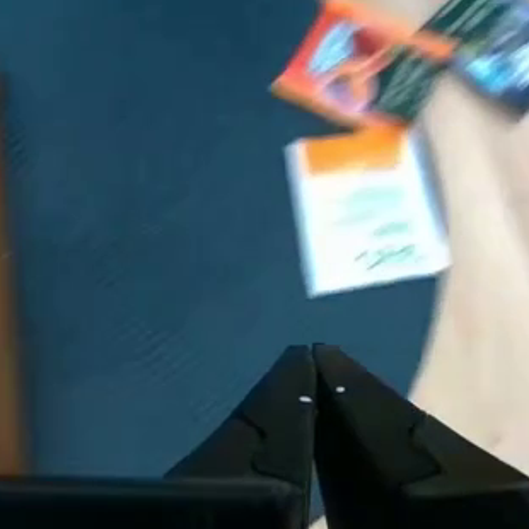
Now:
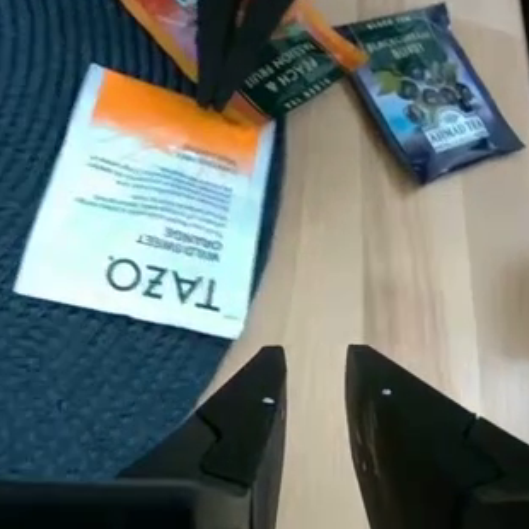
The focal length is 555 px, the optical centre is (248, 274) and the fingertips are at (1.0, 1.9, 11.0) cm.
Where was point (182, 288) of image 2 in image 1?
[399, 256]
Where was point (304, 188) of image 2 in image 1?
[445, 157]
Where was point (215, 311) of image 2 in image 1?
[424, 260]
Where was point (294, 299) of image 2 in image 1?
[467, 231]
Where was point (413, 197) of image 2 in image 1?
[520, 125]
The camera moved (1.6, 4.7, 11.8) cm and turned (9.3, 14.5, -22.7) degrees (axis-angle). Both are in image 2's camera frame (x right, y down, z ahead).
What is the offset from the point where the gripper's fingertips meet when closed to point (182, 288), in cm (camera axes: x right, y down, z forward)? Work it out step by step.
In image 1: (399, 256)
Lens distortion: small
Corrected for the turn = (399, 256) rotated by (-9.3, -14.5, 22.7) degrees = (237, 375)
Shift in y = 375 - 288 = 87 px
Pixels from centre = 375 - 274 = 101 px
Depth = (focal length × move down - pixels from centre × move ahead) / shift = (555 × 4.7 - 101 × 11.8) / 87 = (2608.5 - 1191.8) / 87 = 1416.7 / 87 = 16.3 cm
Right of the camera = (x - centre x) × depth / focal length = (182 - 248) × 16.3 / 555 = -1.9 cm
Down from the camera = (y - centre y) × depth / focal length = (288 - 274) × 16.3 / 555 = 0.4 cm
From the fingertips = (right, down, depth) - fingertips = (-1.9, 0.4, 16.3) - (1.0, 1.9, 11.0) = (-2.9, -1.5, 5.3) cm
Between the fingers? no
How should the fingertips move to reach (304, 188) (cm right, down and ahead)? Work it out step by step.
In image 1: (445, 157)
Lens distortion: small
Corrected for the turn = (445, 157) rotated by (-9.3, -14.5, 22.7) degrees = (309, 303)
Shift in y = 303 - 188 = 115 px
Pixels from centre = 303 - 274 = 29 px
Depth = (focal length × move down - pixels from centre × move ahead) / shift = (555 × 4.7 - 29 × 11.8) / 115 = (2608.5 - 342.2) / 115 = 2266.3 / 115 = 19.7 cm
Right of the camera = (x - centre x) × depth / focal length = (304 - 248) × 19.7 / 555 = 2.0 cm
Down from the camera = (y - centre y) × depth / focal length = (188 - 274) × 19.7 / 555 = -3.1 cm
From the fingertips = (right, down, depth) - fingertips = (2.0, -3.1, 19.7) - (1.0, 1.9, 11.0) = (1.0, -5.0, 8.7) cm
Between the fingers? no
